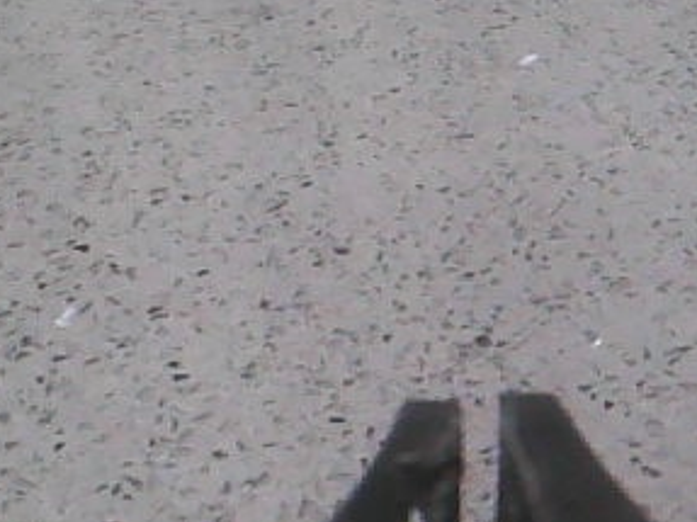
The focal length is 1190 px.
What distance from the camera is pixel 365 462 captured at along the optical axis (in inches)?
7.12

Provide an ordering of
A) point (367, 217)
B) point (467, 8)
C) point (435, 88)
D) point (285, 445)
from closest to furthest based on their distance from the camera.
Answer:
point (285, 445) → point (367, 217) → point (435, 88) → point (467, 8)

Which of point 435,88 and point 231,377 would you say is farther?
point 435,88

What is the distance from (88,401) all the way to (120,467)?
1.6cm

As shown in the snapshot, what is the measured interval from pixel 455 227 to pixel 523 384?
0.142ft

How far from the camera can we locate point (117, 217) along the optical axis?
233mm

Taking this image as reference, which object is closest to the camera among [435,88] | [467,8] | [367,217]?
[367,217]

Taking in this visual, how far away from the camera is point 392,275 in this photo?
0.215 metres

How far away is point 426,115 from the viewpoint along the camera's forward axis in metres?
0.257

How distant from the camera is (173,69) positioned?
10.94 inches

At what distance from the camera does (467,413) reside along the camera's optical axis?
0.187m

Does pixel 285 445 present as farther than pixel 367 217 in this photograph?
No

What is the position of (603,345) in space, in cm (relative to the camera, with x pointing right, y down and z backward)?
(4.2, 1.4, -19.7)

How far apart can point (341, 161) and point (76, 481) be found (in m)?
0.089

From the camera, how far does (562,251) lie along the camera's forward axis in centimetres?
21.7

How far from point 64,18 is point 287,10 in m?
0.054

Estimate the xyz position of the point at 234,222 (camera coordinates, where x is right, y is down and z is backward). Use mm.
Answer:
(-21, -7, -230)

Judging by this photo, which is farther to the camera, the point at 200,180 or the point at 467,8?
the point at 467,8

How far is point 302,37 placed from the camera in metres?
0.287

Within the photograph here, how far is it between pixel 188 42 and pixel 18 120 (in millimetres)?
46

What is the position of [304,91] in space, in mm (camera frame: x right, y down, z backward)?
(-10, -38, -267)

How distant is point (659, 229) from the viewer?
0.724 ft

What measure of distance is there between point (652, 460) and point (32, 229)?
0.123 meters
